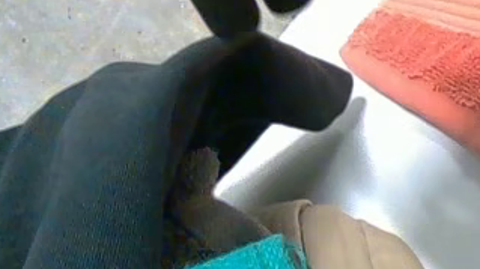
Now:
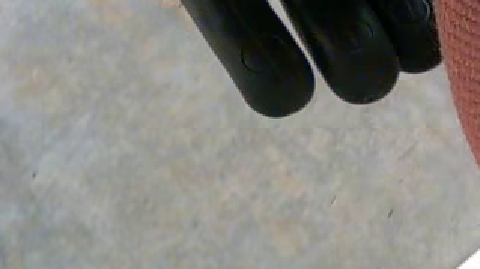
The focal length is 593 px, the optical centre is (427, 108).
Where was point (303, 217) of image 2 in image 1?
out of view
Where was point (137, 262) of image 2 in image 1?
out of view
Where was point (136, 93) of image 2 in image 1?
out of view
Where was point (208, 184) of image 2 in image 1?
out of view
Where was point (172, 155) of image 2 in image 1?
out of view
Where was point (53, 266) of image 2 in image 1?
out of view
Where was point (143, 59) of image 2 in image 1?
out of view
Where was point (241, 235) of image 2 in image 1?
out of view
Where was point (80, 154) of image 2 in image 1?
out of view
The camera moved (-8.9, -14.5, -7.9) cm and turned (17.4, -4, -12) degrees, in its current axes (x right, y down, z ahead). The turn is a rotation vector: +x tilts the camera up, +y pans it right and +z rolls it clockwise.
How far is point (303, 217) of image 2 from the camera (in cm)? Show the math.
Match in image 1: out of view, so can't triangulate
Estimated depth ≈ 63.8 cm
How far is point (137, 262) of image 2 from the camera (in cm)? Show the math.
Match in image 1: out of view, so can't triangulate
Estimated depth ≈ 58.9 cm
